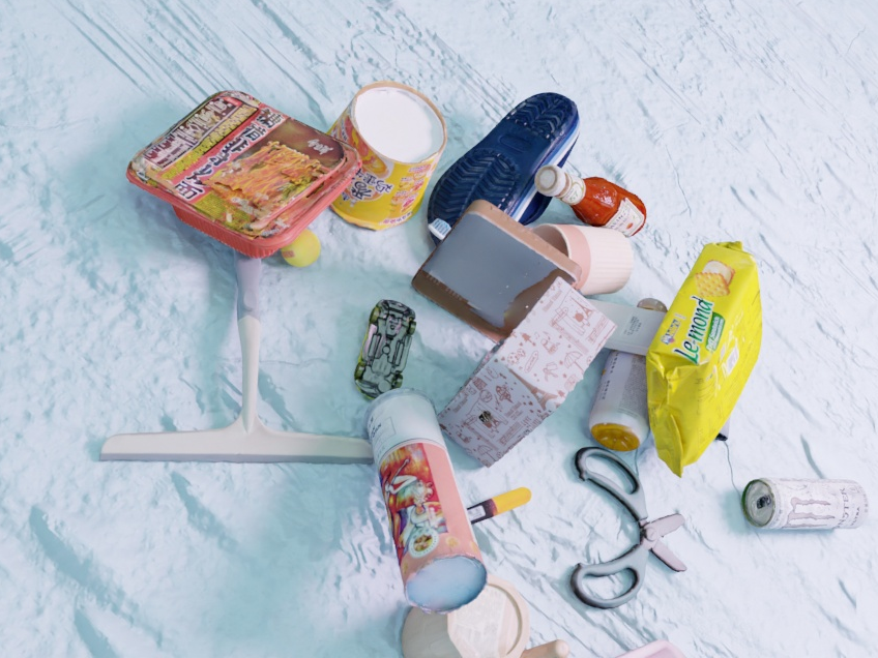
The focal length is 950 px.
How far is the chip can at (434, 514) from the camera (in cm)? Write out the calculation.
Edges: (386, 393), (454, 610)
Actual size across the view ≈ 20.1 cm
Size in the image = √((454 - 386)² + (610 - 393)²) = 227 px
Depth = focal length · actual size / size in the image = 950 · 20.1 / 227 = 84.1 cm
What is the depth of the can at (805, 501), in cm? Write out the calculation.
Edges: (742, 504), (868, 504)
Actual size across the view ≈ 14.6 cm
Size in the image = 868 - 742 = 126 px
Depth = focal length · actual size / size in the image = 950 · 14.6 / 126 = 110.1 cm
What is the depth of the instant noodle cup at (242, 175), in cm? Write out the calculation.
Edges: (167, 129), (319, 214)
Actual size across the view ≈ 17.3 cm
Size in the image = √((319 - 167)² + (214 - 129)²) = 174 px
Depth = focal length · actual size / size in the image = 950 · 17.3 / 174 = 94.5 cm
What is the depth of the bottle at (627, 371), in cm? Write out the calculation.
Edges: (643, 298), (621, 451)
Actual size across the view ≈ 17.5 cm
Size in the image = √((643 - 621)² + (451 - 298)²) = 155 px
Depth = focal length · actual size / size in the image = 950 · 17.5 / 155 = 107.3 cm
